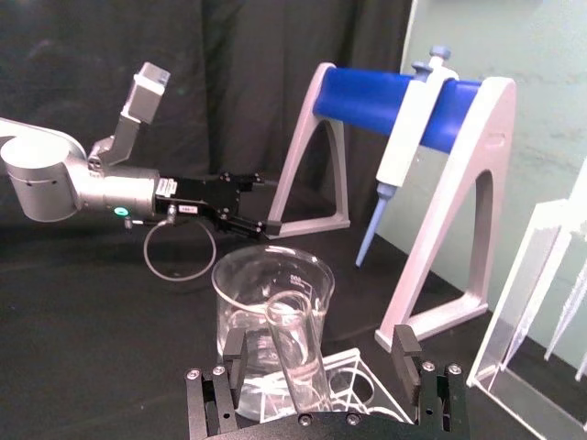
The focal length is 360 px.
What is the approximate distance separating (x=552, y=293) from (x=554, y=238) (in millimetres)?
506

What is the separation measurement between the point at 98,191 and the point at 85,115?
0.450 metres

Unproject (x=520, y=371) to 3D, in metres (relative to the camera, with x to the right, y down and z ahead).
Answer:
(0.243, 0.161, 0.381)

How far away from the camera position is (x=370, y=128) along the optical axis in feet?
1.456

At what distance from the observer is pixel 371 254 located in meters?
0.594

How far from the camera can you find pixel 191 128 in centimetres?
83.4

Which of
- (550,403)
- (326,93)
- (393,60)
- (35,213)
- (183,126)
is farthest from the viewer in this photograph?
(393,60)

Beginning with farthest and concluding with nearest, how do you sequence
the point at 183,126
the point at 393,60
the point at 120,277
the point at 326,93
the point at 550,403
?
the point at 393,60 > the point at 183,126 > the point at 326,93 > the point at 120,277 > the point at 550,403

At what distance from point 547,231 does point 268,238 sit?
400 millimetres

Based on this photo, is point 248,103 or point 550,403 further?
point 248,103

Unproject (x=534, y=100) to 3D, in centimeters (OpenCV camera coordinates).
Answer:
(44.9, -22.4, 66.5)

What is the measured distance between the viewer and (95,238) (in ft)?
1.797

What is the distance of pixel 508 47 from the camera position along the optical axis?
693 millimetres

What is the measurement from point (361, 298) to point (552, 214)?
26.0 cm

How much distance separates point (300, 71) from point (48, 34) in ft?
1.688

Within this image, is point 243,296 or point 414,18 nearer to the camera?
point 243,296

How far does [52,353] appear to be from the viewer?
346 mm

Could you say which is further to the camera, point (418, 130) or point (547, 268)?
point (418, 130)

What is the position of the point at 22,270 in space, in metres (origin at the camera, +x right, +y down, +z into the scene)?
(-0.347, 0.064, 0.459)

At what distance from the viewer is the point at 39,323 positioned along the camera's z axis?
0.380 meters

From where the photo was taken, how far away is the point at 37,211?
0.398m

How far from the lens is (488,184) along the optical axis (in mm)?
366

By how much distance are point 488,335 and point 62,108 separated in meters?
0.827
